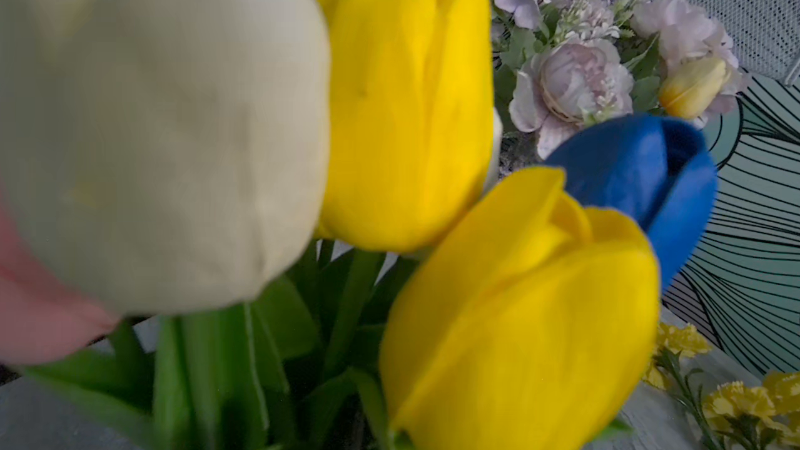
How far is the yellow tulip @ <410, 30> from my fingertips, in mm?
76 millimeters
